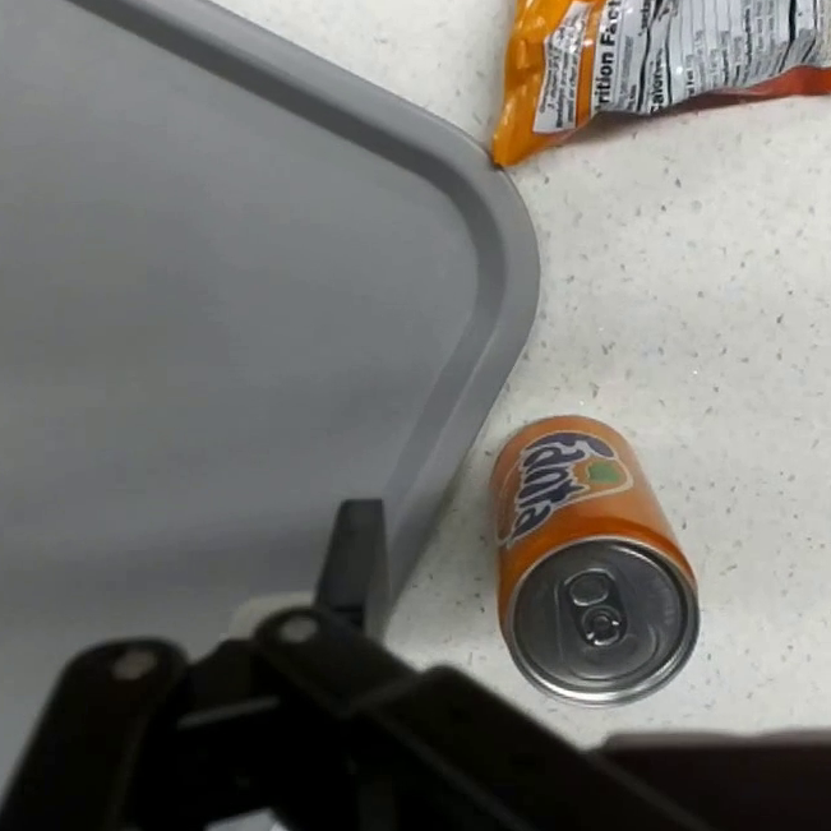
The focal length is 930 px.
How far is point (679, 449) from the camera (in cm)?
35.0
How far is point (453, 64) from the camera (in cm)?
30.7
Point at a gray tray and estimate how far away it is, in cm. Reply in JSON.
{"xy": [87, 280], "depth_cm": 32.9}
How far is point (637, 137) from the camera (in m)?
0.314
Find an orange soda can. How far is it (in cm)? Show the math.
Position in the image: (598, 582)
Endpoints: (498, 564), (683, 555)
Apparent size = √((683 - 498)² + (564 - 555)²) = 185 px
Physical size ≈ 5.2 cm
Distance = focal length · physical size / apparent size = 930 · 5.2 / 185 = 26.1 cm
